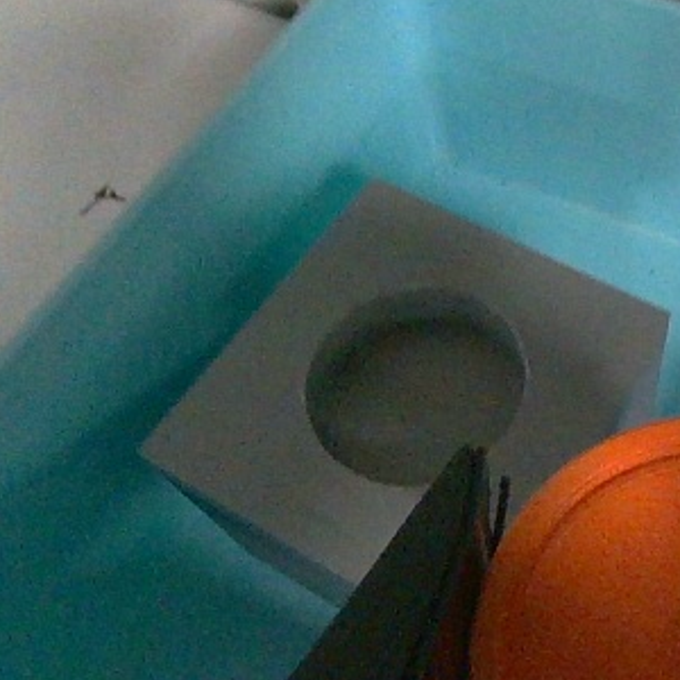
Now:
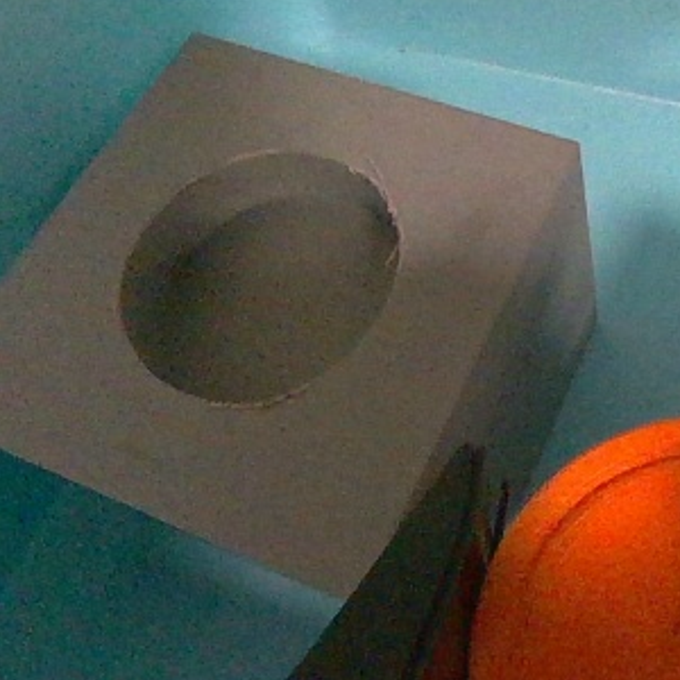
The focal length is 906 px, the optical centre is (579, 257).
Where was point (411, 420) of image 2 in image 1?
hidden
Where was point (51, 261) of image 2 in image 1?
[255, 350]
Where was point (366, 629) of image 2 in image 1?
on the gripper
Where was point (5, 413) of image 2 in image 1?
[217, 466]
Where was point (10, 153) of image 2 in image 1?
[216, 252]
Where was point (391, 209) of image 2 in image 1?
[520, 345]
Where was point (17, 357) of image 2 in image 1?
[227, 422]
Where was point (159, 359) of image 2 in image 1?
[333, 438]
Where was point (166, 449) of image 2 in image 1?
[339, 511]
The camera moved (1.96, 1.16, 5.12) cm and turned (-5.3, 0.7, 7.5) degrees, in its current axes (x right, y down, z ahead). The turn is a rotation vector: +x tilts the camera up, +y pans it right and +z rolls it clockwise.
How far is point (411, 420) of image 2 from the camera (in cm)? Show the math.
Same point in image 1: hidden, so can't triangulate
Estimated depth ≈ 14.7 cm
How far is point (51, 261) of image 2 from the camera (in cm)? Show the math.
Same point in image 1: (255, 350)
Lens distortion: small
With the camera's turn undone = (255, 350) rotated by (5.3, -0.7, -7.5) degrees = (254, 308)
Shift in x = 254 − 51 = 203 px
Pixels from centre = 254 − 579 = -325 px
Depth = (focal length × move right − pixels from centre × move ahead) ÷ shift = (906 × 1.96 − (-325) × 5.12) ÷ 203 = (1775.76 − (-1664)) ÷ 203 = 3439.76 ÷ 203 = 16.9 cm
